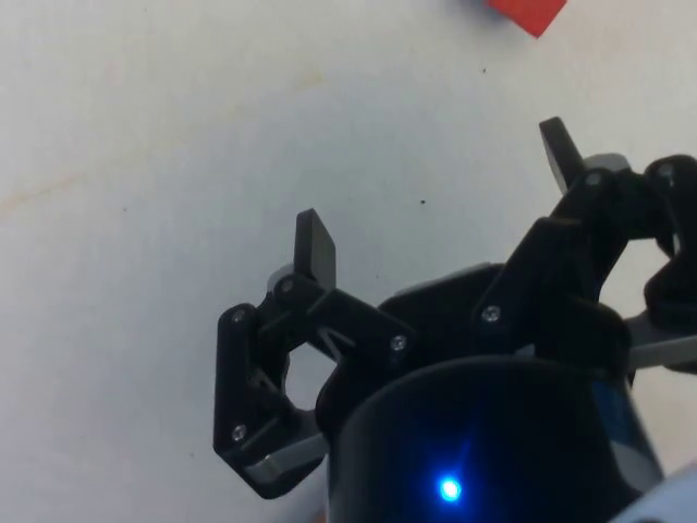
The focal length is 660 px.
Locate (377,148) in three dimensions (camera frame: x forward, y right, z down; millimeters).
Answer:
(402, 16, -76)

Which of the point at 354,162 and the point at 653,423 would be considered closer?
the point at 354,162

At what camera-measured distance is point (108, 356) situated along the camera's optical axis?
48.6 centimetres

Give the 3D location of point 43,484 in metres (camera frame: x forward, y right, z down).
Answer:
(0.558, -0.257, 0.176)

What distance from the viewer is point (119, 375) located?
0.49 m

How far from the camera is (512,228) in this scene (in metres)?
0.44

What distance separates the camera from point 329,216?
1.400 ft

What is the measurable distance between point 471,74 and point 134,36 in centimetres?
18.7

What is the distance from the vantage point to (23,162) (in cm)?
40.0

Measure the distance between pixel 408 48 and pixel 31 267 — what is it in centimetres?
28.1

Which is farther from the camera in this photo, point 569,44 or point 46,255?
point 46,255

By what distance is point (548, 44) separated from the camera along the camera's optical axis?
37.2cm

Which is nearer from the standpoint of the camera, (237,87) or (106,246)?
(237,87)

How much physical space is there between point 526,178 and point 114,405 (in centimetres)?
34.7

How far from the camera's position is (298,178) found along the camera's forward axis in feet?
1.35

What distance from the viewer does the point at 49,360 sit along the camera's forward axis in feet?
1.59

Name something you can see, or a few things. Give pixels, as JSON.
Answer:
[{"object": "cube", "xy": [528, 13]}]

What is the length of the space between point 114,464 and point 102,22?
35.3cm
